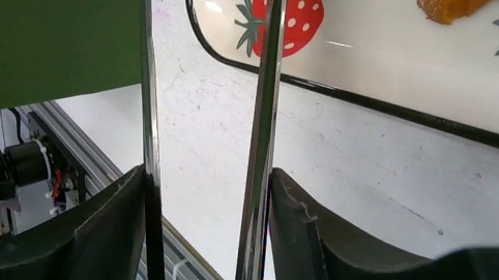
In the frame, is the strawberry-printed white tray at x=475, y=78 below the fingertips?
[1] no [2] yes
1
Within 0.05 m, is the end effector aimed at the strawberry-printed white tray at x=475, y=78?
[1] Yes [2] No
2
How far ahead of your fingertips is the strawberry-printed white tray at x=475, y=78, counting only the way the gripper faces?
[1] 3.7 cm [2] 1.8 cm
1
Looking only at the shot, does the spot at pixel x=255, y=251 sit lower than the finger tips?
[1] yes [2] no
1
